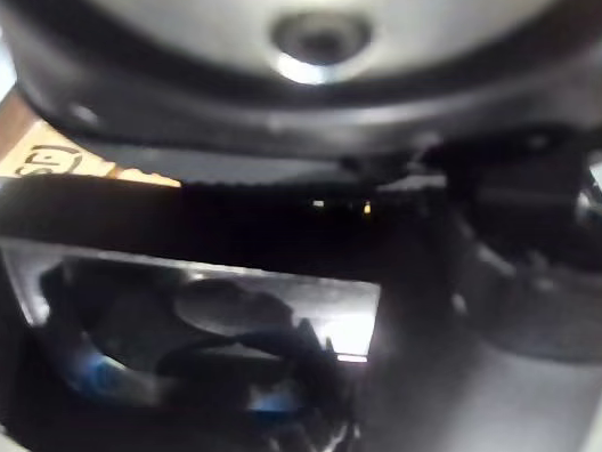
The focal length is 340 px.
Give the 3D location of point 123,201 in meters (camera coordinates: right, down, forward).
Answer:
(-0.046, -0.006, 0.091)

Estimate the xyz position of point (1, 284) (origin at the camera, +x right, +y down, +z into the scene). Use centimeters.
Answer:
(-9.2, 1.8, 10.6)

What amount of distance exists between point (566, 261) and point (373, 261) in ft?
0.132

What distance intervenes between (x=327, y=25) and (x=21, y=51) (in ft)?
0.136

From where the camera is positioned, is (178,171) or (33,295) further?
(33,295)

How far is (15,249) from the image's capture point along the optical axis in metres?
0.096

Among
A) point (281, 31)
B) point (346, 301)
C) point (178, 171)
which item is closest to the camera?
point (281, 31)

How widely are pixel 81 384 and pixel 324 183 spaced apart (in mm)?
126

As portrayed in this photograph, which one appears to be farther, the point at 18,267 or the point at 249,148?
the point at 18,267

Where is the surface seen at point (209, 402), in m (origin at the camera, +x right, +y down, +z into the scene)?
(-0.035, 0.066, 0.124)

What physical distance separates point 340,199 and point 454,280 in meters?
0.032

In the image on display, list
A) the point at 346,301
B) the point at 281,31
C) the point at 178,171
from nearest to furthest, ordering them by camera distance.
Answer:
the point at 281,31
the point at 178,171
the point at 346,301

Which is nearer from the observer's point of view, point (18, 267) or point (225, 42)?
point (225, 42)

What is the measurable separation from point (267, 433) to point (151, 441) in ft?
0.137

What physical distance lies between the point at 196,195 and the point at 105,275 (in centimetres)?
4.5

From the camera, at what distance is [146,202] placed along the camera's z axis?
0.090 metres

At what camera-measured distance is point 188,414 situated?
4.75 inches

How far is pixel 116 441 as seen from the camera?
0.114 m

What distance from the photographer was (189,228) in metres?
0.085

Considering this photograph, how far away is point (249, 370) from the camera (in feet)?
0.398

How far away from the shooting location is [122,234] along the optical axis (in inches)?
3.37

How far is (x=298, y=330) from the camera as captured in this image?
0.367 ft

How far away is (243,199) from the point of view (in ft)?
0.281
